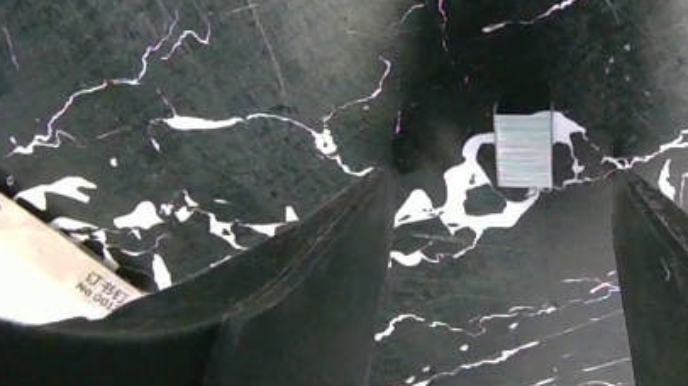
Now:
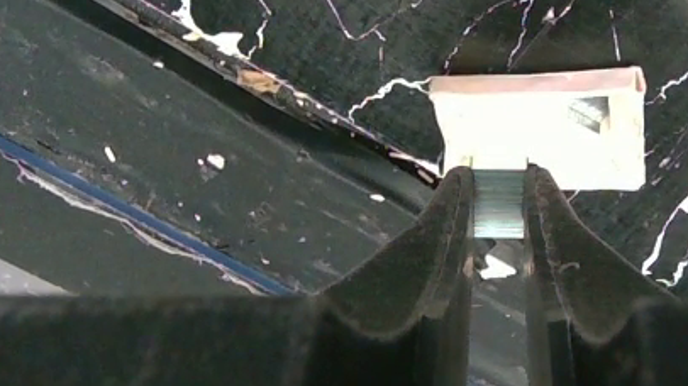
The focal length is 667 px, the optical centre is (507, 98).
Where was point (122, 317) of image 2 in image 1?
on the gripper
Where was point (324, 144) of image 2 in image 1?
out of view
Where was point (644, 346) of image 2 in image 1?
on the gripper
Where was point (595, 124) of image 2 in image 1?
out of view
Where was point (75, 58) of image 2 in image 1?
out of view
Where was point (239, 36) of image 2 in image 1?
hidden
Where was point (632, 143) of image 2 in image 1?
out of view
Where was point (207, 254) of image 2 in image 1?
out of view
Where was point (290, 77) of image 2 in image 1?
out of view
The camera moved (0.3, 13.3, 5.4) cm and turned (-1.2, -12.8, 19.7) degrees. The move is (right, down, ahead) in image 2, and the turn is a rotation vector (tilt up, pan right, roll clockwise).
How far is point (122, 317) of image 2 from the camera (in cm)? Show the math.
In image 1: it moves with the camera, so can't triangulate
Estimated depth ≈ 3.3 cm
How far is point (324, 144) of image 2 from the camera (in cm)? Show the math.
In image 1: out of view, so can't triangulate
Estimated depth ≈ 20.7 cm
